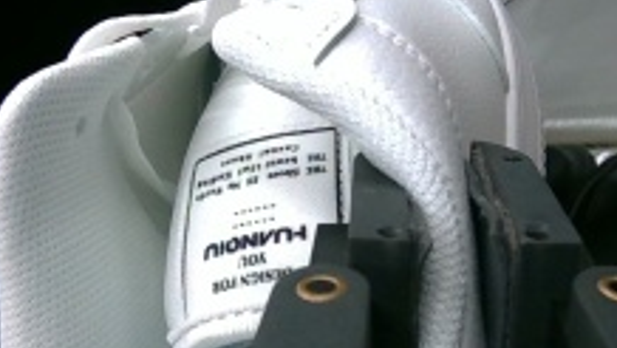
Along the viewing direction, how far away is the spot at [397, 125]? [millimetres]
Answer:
90 millimetres
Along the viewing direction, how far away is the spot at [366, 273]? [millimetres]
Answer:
76 millimetres
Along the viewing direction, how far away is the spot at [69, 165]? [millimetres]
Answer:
97 millimetres
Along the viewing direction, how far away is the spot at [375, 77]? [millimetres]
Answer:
94 millimetres
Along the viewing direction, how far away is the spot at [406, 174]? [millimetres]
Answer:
89 millimetres
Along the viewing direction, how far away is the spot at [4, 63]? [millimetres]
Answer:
1310 millimetres
